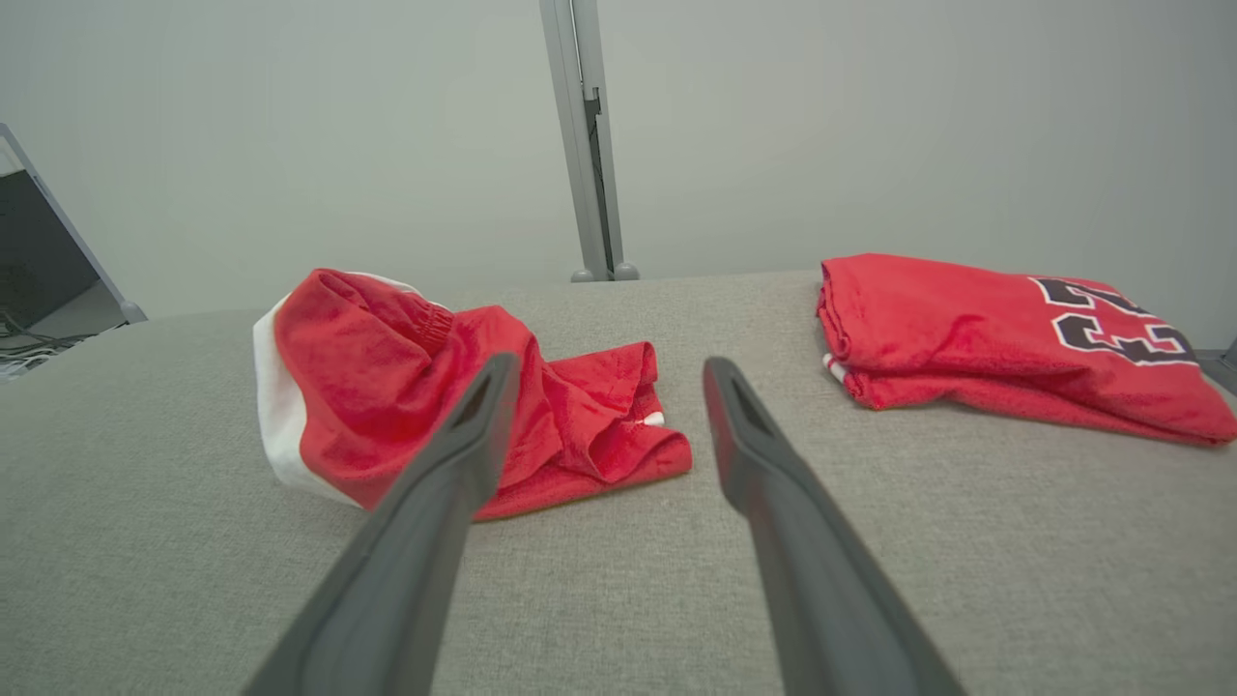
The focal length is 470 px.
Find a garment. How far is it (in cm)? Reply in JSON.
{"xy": [371, 356], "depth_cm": 20.6}
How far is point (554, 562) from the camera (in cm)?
21.0
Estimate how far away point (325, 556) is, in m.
0.225
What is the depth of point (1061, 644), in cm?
16.2
